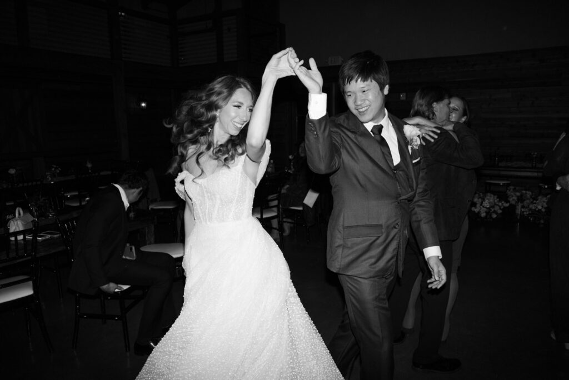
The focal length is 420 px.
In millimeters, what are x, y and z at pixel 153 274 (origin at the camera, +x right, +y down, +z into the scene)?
(-997, 641, 3225)

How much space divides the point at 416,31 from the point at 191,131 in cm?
908

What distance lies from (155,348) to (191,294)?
1.03ft

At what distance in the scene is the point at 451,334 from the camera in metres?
3.42

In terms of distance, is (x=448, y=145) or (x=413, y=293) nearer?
(x=448, y=145)

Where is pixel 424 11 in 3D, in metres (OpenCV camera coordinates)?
(3.23, -4.12, 9.79)

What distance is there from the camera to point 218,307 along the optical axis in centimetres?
197

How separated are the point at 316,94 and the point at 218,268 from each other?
3.07 feet

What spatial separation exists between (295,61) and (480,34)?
30.1ft

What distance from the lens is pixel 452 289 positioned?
3.01 m

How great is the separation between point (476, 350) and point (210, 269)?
226cm

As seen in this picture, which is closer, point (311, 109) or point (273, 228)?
point (311, 109)

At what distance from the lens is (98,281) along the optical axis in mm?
3041

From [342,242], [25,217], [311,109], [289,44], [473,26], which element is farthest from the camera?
[289,44]

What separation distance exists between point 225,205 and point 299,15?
34.9 ft

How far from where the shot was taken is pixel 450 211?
2.65 meters

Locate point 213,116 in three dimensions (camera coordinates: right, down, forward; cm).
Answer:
(-37, -38, 217)

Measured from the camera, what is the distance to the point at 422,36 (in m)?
9.86

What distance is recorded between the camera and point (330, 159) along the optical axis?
1.83 metres

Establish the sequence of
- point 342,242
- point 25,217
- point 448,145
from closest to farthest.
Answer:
1. point 342,242
2. point 448,145
3. point 25,217

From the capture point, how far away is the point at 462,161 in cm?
261

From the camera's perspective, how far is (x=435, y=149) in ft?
8.57

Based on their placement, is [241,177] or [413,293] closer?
[241,177]
